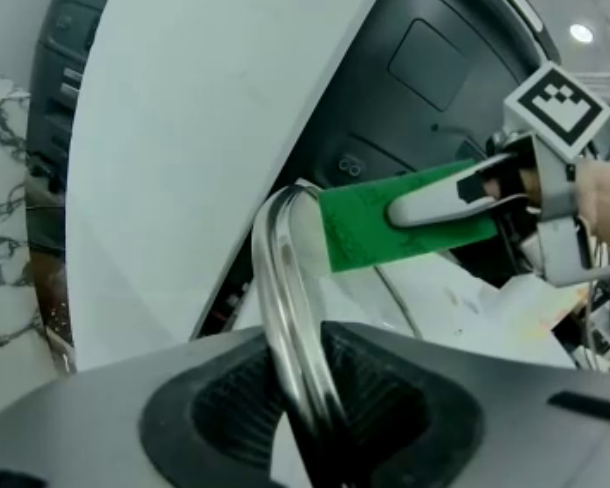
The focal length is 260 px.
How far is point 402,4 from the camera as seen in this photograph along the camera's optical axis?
12.65 inches

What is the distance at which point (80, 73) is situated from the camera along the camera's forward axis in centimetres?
39.0

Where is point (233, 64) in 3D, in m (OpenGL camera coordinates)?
(-0.055, 0.134, -0.162)

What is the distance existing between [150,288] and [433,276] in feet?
1.424

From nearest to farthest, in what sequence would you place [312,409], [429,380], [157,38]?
[429,380], [312,409], [157,38]

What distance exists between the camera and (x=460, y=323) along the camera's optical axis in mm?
399

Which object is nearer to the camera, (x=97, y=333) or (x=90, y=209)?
(x=90, y=209)

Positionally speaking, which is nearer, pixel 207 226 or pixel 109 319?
pixel 207 226

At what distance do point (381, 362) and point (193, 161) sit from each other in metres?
0.203

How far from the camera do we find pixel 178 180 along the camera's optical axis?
0.214 m

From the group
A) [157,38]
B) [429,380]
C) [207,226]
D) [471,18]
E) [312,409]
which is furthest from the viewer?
[471,18]

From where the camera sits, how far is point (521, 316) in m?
0.425

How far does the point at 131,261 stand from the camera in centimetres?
27.0

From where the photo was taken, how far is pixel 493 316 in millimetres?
427

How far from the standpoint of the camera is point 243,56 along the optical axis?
0.158 metres

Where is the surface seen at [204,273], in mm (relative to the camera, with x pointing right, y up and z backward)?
(-105, -33, -265)

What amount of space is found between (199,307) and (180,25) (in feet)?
0.943

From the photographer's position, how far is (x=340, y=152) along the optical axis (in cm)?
47.4

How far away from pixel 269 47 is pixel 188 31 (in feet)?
0.228

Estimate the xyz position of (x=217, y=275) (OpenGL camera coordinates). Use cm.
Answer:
(-9.0, -3.4, -26.5)

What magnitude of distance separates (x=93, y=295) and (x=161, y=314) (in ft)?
0.382

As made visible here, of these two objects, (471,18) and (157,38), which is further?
(471,18)

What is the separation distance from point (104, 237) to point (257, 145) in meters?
0.218
